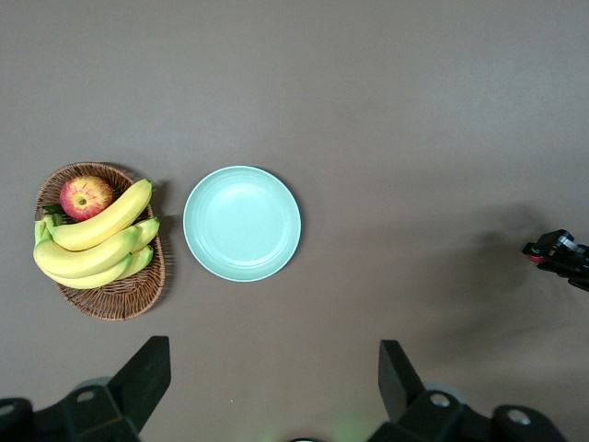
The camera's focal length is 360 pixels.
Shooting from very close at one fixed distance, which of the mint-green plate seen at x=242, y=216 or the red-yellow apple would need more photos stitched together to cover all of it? the mint-green plate
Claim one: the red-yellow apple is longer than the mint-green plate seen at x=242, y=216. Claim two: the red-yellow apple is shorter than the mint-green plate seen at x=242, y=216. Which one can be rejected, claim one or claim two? claim one
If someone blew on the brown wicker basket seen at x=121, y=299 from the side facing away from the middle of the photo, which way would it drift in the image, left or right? right
